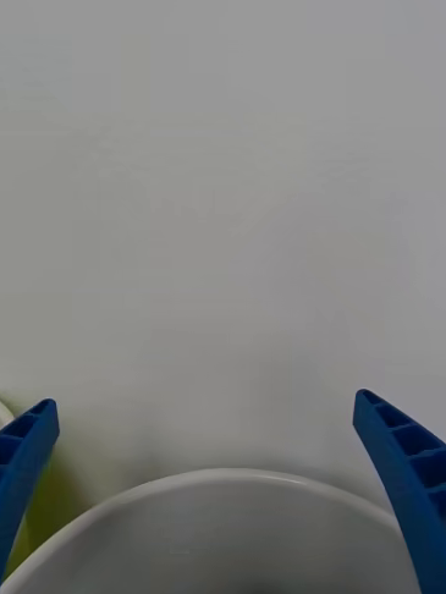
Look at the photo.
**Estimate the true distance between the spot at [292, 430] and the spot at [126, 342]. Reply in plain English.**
I get 9.4 centimeters.

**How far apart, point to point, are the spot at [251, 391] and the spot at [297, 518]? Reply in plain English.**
Around 6.0 centimeters.

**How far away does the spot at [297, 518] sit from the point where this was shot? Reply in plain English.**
Close to 22.3 centimeters.

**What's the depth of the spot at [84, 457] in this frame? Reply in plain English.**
About 27.1 centimeters from the camera.

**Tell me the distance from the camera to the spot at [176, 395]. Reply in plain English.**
Looks like 24.6 centimeters.

